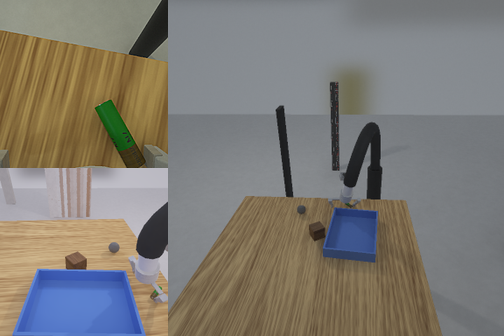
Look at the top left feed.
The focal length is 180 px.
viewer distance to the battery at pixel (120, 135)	130 mm
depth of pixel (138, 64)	154 mm
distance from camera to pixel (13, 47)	159 mm
